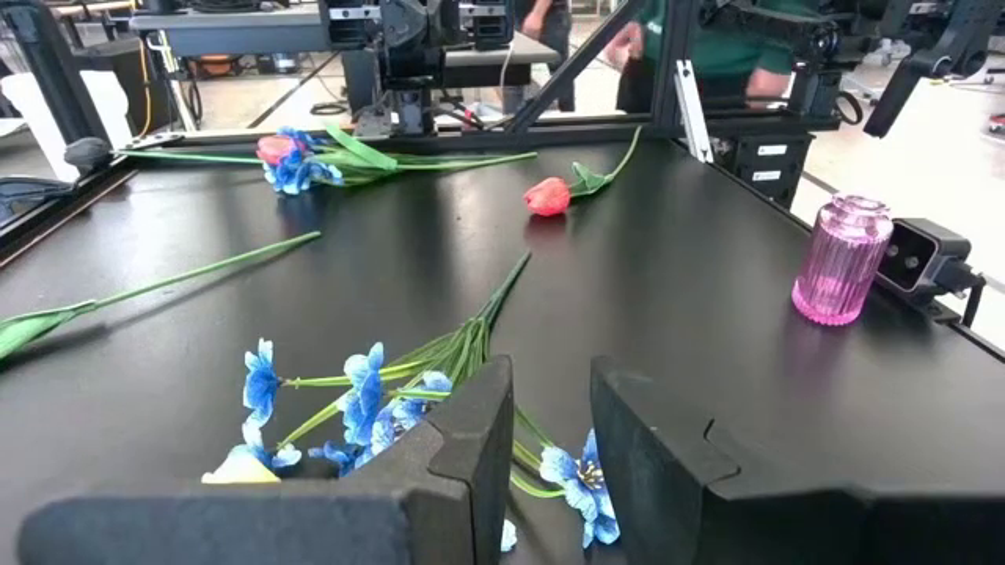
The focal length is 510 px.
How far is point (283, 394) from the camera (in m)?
0.301
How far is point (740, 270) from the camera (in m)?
0.425
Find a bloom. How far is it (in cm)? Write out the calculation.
Location: (550, 195)
Edge pixels: (530, 208), (569, 188)
Apparent size = sqrt((569 - 530)^2 + (208 - 188)^2) = 44 px
Actual size: about 4.5 cm
Distance = focal length * actual size / apparent size = 510 * 4.5 / 44 = 52.2 cm
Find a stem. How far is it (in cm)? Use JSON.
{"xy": [288, 244], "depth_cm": 46.4}
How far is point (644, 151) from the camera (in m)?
0.698
